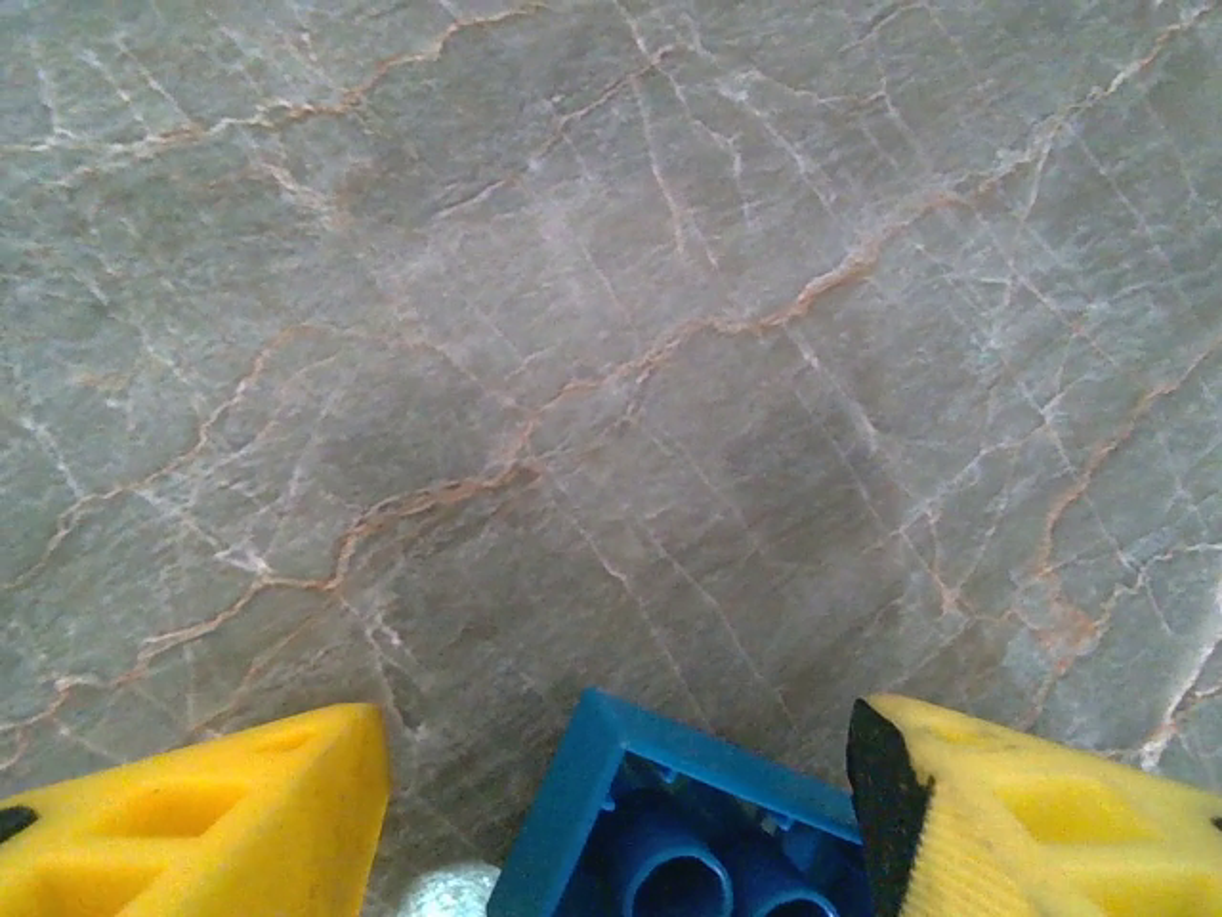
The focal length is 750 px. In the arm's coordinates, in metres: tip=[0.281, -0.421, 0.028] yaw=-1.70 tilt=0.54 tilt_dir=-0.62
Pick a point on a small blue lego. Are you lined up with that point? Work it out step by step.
Small blue lego: at (655, 820)
Spot straight below the gripper: (611, 738)
Error right in the picture ≈ 0.004 m
Error up in the picture ≈ -0.010 m
Picture right, in the arm's axes = (cos(yaw), sin(yaw)) = (cos(-1.70), sin(-1.70)) = (-0.129, -0.992)
Picture up, in the arm's axes = (-sin(yaw), cos(yaw)) = (0.992, -0.129)
Move = error right · picture right + error up · picture up = 0.004 · (-0.129, -0.992) + (-0.010) · (0.992, -0.129) = (-0.010, -0.003) m
Goal = tip + move = (0.281, -0.421) + (-0.010, -0.003) = (0.271, -0.424) m
Length of the move = √((-0.010)² + (-0.003)²) = 0.010 m
Lined up (within 0.02 m)? 0.010 < 0.02, so yes
